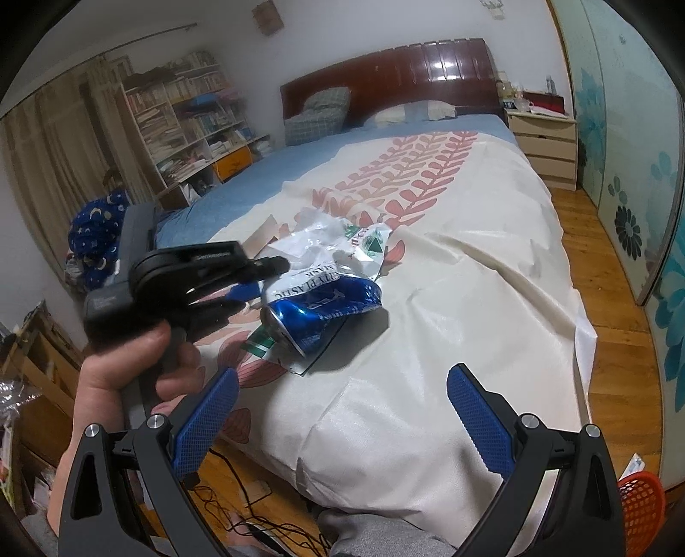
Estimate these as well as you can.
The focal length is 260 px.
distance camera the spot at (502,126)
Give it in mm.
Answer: 951
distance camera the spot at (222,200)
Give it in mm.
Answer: 1121
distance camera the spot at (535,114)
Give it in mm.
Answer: 1009
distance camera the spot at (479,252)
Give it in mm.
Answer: 271
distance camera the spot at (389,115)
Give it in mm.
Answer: 1471
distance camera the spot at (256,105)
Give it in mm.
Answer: 2131
